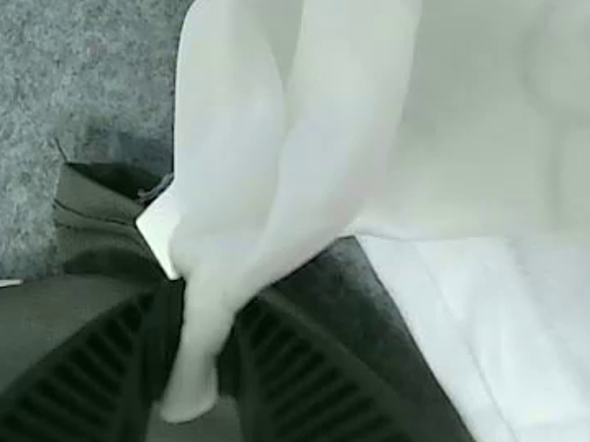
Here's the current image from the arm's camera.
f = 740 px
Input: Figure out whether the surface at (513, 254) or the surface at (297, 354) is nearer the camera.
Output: the surface at (297, 354)
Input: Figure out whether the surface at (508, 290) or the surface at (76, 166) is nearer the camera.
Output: the surface at (508, 290)
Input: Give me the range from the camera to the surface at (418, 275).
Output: 6.8 inches
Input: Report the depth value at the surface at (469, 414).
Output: 6.7 inches
